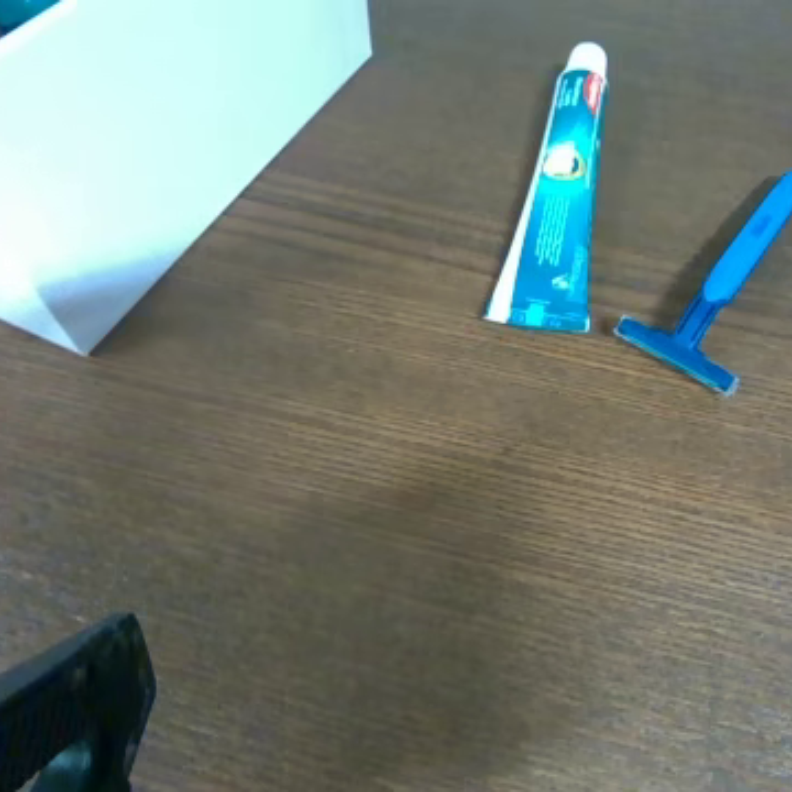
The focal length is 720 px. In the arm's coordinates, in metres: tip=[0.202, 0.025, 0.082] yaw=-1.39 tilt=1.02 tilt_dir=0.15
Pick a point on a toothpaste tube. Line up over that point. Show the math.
Toothpaste tube: at (540, 289)
Spot straight below the gripper: (471, 751)
Offset right in the image ≈ 0.020 m
Offset up in the image ≈ 0.141 m
Image right, in the arm's axes = (cos(yaw), sin(yaw)) = (cos(-1.39), sin(-1.39)) = (0.180, -0.984)
Image up, in the arm's axes = (-sin(yaw), cos(yaw)) = (0.984, 0.180)
Move = offset right × image right + offset up × image up = 0.020 × (0.180, -0.984) + 0.141 × (0.984, 0.180) = (0.142, 0.006) m
New position = tip + move = (0.202, 0.025) + (0.142, 0.006) = (0.344, 0.031) m
Distance to move = √(0.142² + 0.006²) = 0.142 m
Already lined up (within 0.02 m)? 0.142 ≥ 0.02, so no
